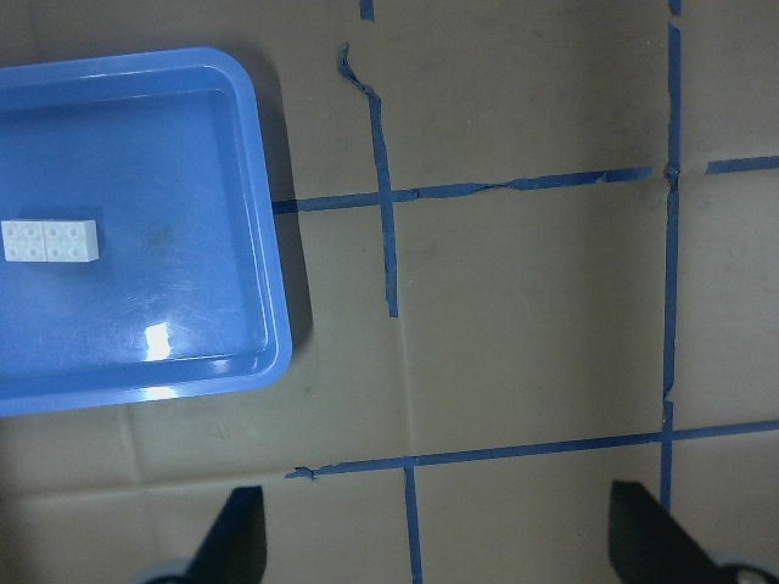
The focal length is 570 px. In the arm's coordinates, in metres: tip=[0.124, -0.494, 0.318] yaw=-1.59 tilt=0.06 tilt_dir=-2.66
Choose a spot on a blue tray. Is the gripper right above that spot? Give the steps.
Blue tray: at (141, 145)
Where the gripper would land: (396, 298)
Gap right in the picture ≈ -0.200 m
Gap up in the picture ≈ 0.129 m
Picture right, in the arm's axes = (cos(yaw), sin(yaw)) = (cos(-1.59), sin(-1.59)) = (-0.019, -1.000)
Picture up, in the arm's axes = (-sin(yaw), cos(yaw)) = (1.000, -0.019)
Move = gap right · picture right + gap up · picture up = -0.200 · (-0.019, -1.000) + 0.129 · (1.000, -0.019) = (0.133, 0.198) m
New position = tip + move = (0.124, -0.494) + (0.133, 0.198) = (0.257, -0.296) m
Length of the move = √(0.133² + 0.198²) = 0.239 m
Lined up (within 0.02 m)? 0.239 ≥ 0.02, so no
